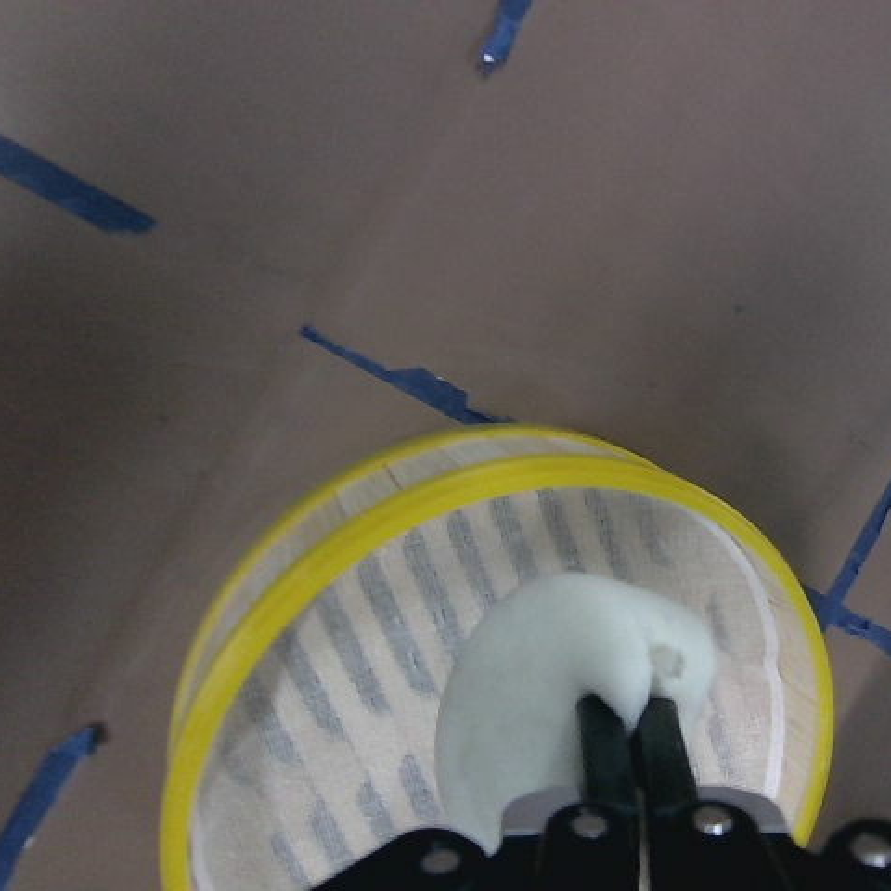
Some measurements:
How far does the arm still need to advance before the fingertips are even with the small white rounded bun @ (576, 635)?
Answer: About 16 mm.
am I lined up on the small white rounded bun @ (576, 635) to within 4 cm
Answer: yes
